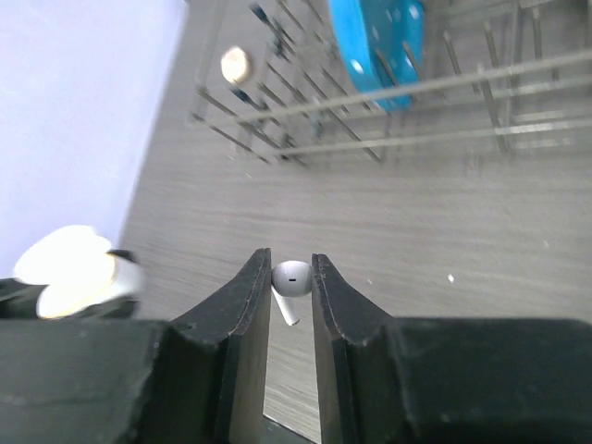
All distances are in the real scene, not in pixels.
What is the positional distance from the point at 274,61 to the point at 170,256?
0.343m

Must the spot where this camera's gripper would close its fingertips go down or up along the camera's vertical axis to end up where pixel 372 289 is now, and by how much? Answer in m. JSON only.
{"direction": "down", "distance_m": 0.053}

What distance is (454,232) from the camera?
0.342m

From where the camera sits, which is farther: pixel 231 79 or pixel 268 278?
pixel 231 79

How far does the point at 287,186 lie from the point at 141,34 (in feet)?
1.733

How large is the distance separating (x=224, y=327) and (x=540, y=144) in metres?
0.349

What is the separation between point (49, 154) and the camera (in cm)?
62.8

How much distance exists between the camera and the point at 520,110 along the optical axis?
0.334 meters

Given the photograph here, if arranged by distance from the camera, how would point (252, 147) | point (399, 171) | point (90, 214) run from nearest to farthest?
1. point (399, 171)
2. point (252, 147)
3. point (90, 214)

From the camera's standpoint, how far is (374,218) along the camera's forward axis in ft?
1.288

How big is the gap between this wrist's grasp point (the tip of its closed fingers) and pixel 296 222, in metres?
0.301

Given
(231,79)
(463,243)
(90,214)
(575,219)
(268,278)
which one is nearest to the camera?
(268,278)

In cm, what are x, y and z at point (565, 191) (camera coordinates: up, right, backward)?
(2.6, 22.5, -30.0)

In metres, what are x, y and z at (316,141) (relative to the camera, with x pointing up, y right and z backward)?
(0.102, 0.024, -0.458)

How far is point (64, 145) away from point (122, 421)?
75.0cm

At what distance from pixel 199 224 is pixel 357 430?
52.3cm

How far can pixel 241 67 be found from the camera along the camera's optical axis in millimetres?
560

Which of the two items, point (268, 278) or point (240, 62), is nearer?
point (268, 278)

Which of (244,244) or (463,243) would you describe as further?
(244,244)

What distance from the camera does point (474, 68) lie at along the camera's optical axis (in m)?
0.366

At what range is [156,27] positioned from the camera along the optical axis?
762 millimetres

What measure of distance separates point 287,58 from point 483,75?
0.337 m

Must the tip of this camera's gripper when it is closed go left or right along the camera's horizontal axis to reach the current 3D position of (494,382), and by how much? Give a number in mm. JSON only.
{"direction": "right", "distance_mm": 19}

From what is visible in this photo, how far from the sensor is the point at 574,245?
0.288m

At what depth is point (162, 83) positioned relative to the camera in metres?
0.723

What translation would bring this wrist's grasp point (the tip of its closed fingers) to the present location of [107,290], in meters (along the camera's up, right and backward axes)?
(-0.019, -0.098, -0.042)

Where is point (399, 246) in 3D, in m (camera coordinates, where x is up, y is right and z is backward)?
(-0.025, 0.104, -0.370)
